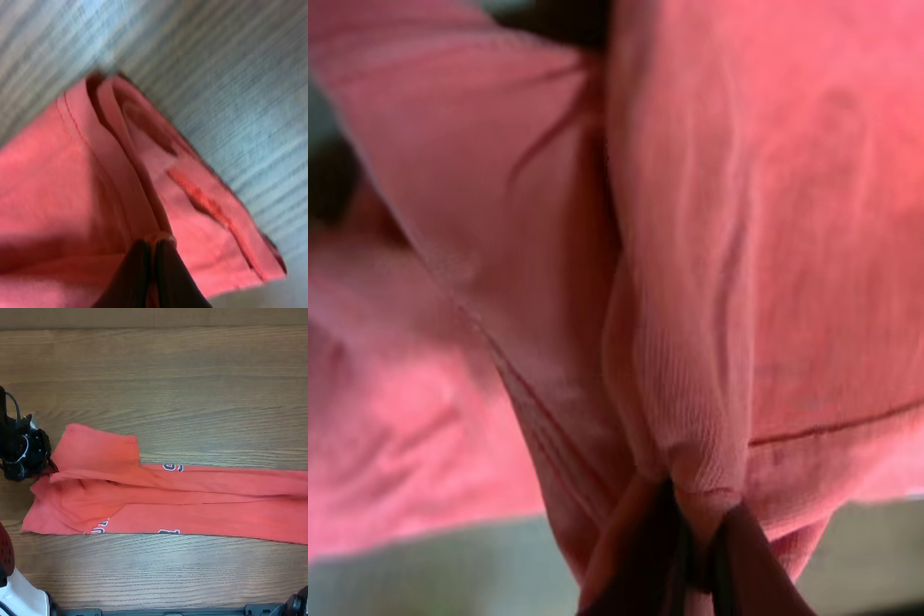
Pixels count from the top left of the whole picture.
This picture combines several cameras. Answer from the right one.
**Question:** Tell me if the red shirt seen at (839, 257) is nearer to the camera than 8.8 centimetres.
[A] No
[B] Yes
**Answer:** [A] No

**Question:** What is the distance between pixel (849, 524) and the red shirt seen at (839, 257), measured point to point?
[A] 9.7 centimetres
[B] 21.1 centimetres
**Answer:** [B] 21.1 centimetres

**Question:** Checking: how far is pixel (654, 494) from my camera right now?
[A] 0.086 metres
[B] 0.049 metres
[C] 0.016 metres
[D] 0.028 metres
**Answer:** [A] 0.086 metres

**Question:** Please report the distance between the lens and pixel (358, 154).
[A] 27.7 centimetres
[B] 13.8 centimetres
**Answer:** [B] 13.8 centimetres

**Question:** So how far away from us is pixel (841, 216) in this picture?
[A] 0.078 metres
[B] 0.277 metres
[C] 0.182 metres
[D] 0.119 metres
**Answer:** [C] 0.182 metres

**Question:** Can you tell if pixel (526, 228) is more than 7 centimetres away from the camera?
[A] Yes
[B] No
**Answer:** [A] Yes

